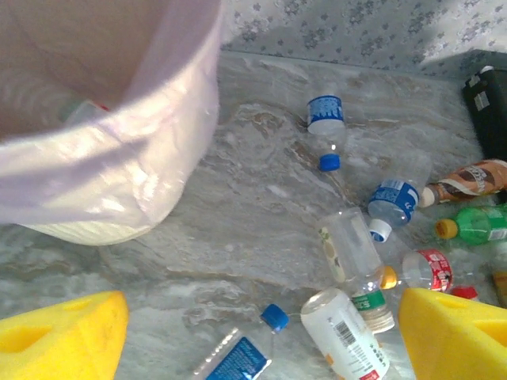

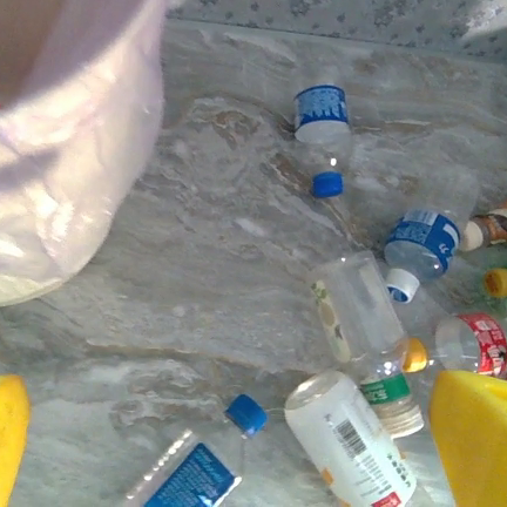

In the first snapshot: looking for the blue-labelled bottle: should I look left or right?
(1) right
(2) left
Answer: 1
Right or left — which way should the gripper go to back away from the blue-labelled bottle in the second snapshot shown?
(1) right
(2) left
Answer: 2
